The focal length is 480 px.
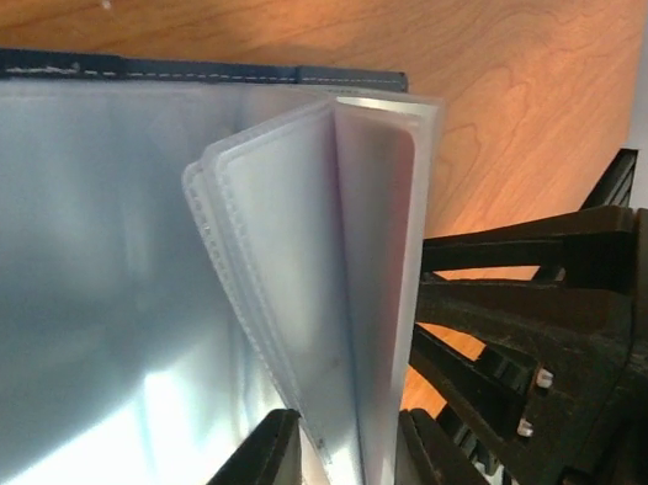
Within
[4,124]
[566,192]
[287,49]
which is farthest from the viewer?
[566,192]

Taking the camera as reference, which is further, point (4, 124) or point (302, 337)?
point (302, 337)

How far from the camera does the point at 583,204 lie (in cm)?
42.7

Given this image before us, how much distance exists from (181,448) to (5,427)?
46mm

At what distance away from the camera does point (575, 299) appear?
0.115 meters

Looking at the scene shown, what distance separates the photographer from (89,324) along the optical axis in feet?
0.324

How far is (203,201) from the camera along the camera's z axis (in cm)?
10.1

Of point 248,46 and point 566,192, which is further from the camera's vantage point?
point 566,192

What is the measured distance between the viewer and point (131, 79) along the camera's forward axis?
98mm

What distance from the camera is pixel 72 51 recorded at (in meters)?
0.089

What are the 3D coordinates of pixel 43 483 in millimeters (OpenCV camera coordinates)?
(-59, 50, 99)

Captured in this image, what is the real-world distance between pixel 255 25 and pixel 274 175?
43 mm

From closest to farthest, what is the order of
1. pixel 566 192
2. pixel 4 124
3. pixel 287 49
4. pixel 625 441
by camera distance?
pixel 4 124
pixel 625 441
pixel 287 49
pixel 566 192

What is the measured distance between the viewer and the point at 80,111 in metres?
0.088

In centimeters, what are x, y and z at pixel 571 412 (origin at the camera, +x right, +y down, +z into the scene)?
(6.0, 4.1, 11.3)

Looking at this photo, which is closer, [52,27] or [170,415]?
[52,27]

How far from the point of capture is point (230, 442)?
0.457 feet

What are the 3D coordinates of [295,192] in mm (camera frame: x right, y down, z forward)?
(-6, -11, 104)

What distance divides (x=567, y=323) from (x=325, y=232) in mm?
60

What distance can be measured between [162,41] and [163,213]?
0.117 feet

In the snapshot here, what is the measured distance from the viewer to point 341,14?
14.0 cm

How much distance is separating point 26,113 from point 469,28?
0.172 metres

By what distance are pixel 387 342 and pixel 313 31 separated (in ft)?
0.282
